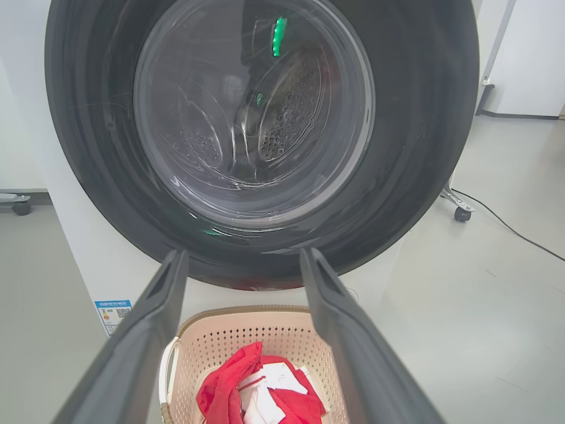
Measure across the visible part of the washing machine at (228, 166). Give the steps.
Actual span: about 51.7 cm
Edges: (39, 166), (454, 166)
Apparent span = 454 - 39 = 415 px
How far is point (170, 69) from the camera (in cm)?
36.9
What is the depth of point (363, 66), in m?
0.333
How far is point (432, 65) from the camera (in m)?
0.279
